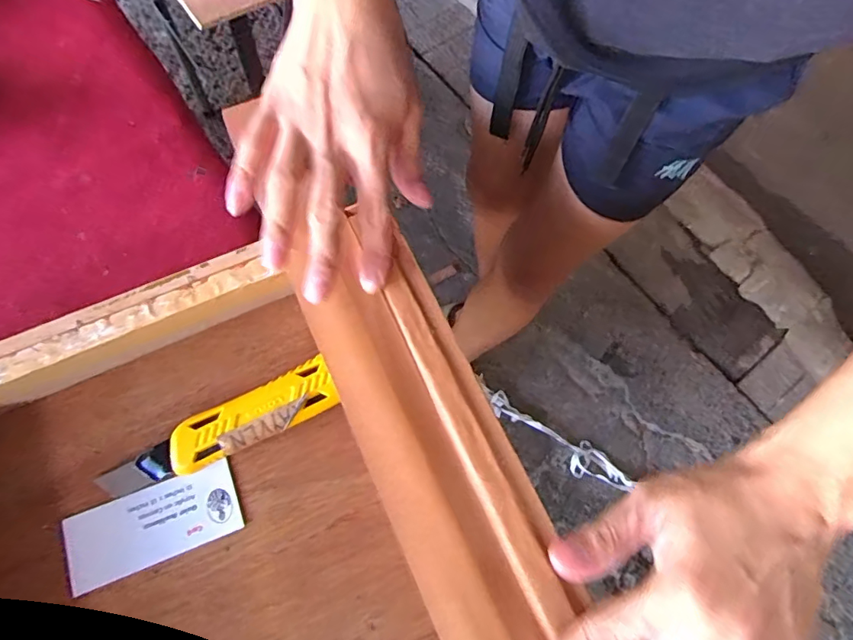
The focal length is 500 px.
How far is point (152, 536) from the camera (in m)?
0.30
